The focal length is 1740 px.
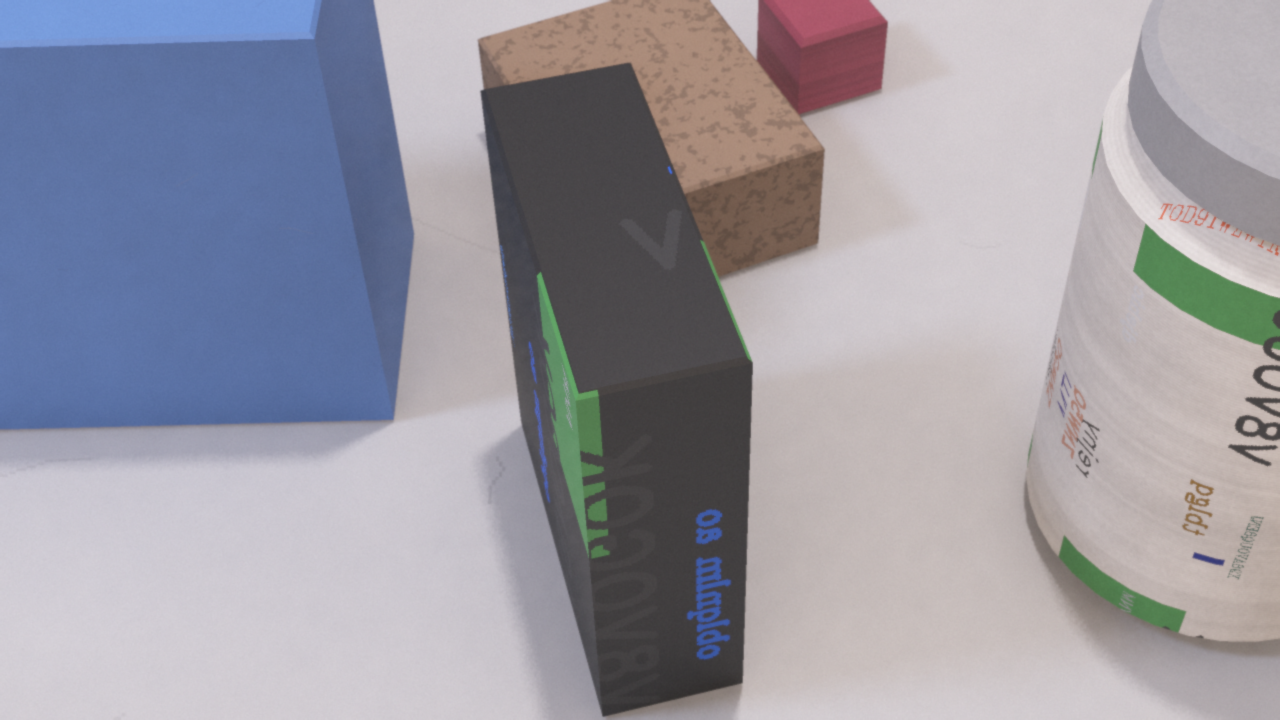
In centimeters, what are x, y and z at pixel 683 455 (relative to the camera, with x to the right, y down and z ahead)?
(0.6, 1.4, 25.6)

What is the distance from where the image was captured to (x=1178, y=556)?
292mm

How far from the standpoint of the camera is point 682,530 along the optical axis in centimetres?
26.9

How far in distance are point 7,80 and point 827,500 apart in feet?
0.543

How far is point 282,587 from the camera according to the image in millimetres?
325

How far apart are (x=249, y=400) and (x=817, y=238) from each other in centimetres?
12.6

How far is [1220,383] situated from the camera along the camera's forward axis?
0.856 ft

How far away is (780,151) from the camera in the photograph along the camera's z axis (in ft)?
1.179

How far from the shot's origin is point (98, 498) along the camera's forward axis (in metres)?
0.341

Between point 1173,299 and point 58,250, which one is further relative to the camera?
point 58,250

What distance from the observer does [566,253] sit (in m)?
0.259

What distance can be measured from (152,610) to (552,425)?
0.306 ft

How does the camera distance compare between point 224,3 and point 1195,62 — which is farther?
point 224,3

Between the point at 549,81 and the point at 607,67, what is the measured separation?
1.0cm

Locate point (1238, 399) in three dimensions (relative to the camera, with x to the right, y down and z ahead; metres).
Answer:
(0.090, 0.006, 0.261)

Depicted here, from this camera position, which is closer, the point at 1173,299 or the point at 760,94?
the point at 1173,299

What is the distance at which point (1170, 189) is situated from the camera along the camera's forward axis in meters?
0.254

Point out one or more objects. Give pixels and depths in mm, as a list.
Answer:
- box (624, 383): 241 mm
